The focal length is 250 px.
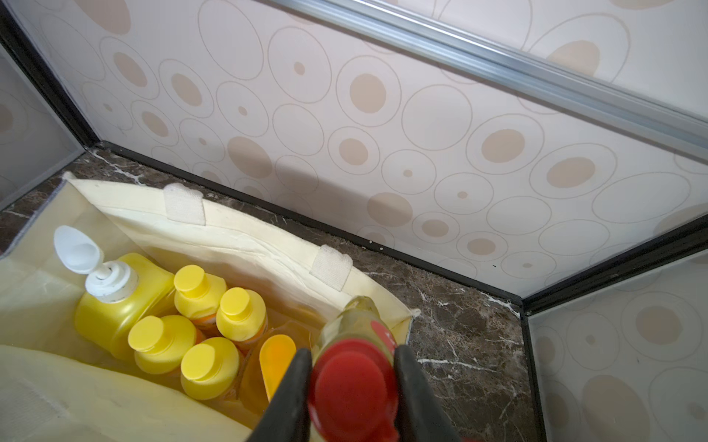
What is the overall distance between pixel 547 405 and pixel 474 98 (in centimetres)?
61.8

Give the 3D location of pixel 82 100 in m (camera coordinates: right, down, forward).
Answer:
(-0.612, -0.250, 0.559)

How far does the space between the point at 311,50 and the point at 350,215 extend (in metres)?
0.336

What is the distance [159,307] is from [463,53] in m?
0.435

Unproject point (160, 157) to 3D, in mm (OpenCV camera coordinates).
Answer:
(-497, -149, 637)

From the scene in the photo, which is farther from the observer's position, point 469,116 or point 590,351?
point 590,351

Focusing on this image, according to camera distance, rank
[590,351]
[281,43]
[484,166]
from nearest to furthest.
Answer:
[281,43] < [484,166] < [590,351]

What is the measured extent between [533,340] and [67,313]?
2.788 feet

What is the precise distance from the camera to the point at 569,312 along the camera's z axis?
0.555 meters

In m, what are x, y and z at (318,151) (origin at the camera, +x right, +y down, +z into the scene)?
(-0.069, -0.126, 0.493)

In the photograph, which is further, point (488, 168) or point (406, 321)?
point (488, 168)

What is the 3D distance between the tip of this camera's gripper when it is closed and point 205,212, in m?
0.220

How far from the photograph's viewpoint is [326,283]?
0.245 meters

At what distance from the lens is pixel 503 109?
1.137 feet

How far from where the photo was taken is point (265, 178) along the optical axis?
59.2 cm

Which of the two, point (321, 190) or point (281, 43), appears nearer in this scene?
point (281, 43)

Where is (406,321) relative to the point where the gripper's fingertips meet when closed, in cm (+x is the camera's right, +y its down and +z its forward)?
(4.9, 3.7, 13.3)

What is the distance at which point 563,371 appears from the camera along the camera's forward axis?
1.716 ft

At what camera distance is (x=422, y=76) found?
344mm

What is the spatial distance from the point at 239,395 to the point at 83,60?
647 mm

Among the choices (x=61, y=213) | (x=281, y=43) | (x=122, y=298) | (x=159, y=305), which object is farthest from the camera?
(x=281, y=43)

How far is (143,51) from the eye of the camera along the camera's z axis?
1.412ft

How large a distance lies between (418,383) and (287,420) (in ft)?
0.123

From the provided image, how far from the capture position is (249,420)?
25.3 cm

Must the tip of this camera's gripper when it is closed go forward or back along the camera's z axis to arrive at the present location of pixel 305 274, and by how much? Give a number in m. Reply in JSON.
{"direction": "forward", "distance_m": 0.155}

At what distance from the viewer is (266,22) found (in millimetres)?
347

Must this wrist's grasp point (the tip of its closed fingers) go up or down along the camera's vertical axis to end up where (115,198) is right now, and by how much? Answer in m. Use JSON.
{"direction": "up", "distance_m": 0.069}
